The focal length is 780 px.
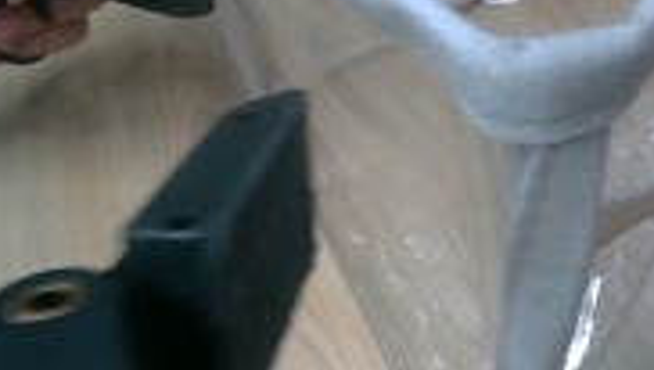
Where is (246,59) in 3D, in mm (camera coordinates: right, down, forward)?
(-40, -65, 406)

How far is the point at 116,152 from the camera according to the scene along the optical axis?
387 millimetres

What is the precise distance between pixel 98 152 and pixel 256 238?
0.327 m

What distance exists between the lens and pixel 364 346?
288mm

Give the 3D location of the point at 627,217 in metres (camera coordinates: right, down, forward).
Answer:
(0.115, 0.013, 0.287)

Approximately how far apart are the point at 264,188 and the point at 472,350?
0.210 m

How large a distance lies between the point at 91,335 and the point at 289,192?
0.029 m

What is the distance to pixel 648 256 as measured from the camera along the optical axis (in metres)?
0.275

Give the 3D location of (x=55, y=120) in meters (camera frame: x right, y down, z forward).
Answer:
(-0.132, -0.033, 0.413)

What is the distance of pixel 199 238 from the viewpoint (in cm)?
7.1

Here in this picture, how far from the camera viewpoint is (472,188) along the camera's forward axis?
1.024 feet

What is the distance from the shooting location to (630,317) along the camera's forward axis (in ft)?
0.868

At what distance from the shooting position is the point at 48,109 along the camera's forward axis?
420mm

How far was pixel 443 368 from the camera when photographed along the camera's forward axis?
0.274 metres

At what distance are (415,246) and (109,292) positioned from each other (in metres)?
0.242

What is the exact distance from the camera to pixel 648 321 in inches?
10.29

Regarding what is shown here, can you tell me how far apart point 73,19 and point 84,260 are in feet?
0.344
